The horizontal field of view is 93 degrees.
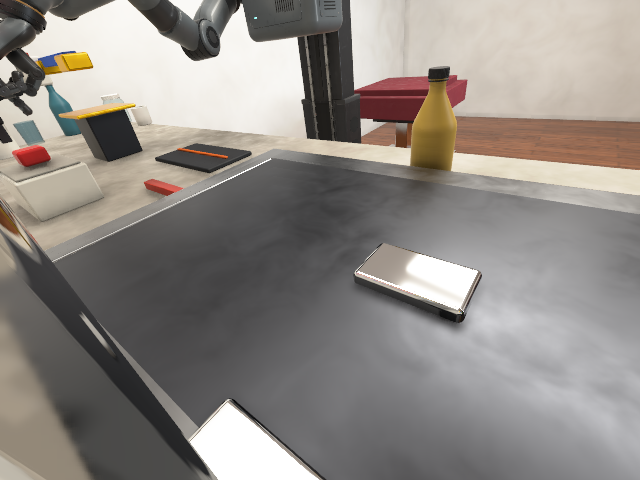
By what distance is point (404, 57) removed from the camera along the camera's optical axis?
442.1 cm

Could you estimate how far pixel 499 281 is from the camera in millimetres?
267

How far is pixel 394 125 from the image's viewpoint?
436.3 cm

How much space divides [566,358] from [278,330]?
0.673 ft

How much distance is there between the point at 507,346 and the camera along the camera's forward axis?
0.703ft

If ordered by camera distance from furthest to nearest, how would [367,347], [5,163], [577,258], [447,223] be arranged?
[5,163]
[447,223]
[577,258]
[367,347]

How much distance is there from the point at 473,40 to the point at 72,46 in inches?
166.86

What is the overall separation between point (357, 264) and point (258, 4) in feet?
3.18

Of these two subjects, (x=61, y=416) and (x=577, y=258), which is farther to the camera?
(x=577, y=258)

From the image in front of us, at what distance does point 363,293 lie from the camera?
0.27m

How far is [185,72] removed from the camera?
2.07 meters

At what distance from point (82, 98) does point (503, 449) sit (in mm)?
2261

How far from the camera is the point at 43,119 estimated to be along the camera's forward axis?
5.169ft

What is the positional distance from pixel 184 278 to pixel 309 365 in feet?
0.59

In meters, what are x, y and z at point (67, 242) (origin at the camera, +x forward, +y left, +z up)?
(0.424, 0.354, -0.004)

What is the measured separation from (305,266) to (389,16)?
466.8cm

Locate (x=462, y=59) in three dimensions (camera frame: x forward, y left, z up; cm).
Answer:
(401.1, -189.2, 239.6)

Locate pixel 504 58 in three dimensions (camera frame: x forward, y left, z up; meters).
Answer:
(3.747, -2.288, 2.251)

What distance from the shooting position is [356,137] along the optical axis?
123.0 cm

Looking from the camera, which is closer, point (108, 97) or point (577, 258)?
point (577, 258)

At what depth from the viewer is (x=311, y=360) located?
22.3 cm

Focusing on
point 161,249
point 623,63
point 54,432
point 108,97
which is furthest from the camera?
point 623,63

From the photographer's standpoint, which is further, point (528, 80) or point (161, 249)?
point (528, 80)
